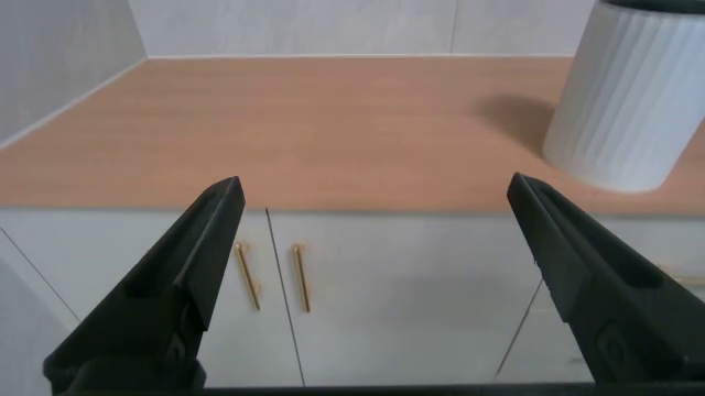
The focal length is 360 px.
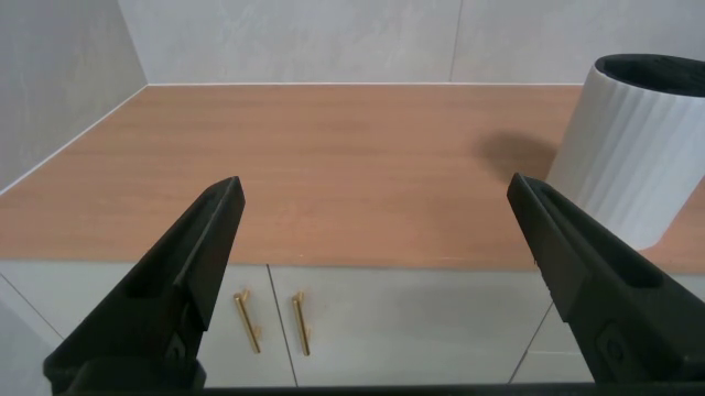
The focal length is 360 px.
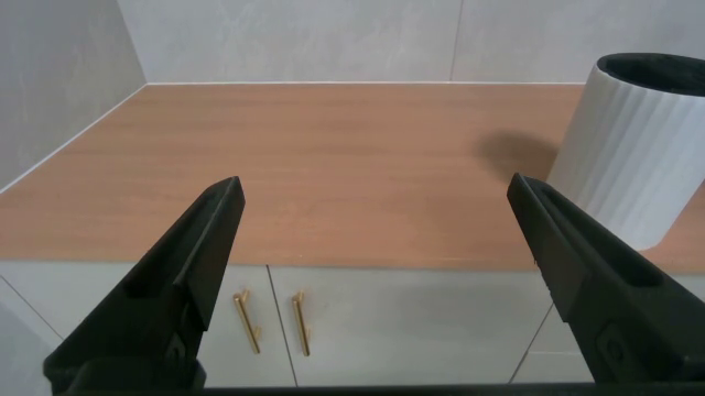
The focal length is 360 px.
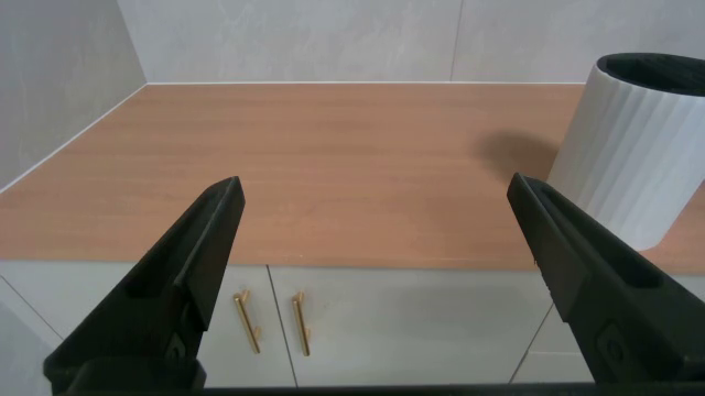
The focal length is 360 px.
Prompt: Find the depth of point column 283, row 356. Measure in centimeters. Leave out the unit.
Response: 65.1

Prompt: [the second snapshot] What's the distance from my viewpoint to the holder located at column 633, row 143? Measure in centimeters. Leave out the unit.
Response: 36.8

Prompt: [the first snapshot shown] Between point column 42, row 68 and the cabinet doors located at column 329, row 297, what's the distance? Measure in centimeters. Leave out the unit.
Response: 65.7

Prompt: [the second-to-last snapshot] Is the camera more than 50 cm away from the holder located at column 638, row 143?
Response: no

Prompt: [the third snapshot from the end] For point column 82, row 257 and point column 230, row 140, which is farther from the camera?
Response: point column 230, row 140

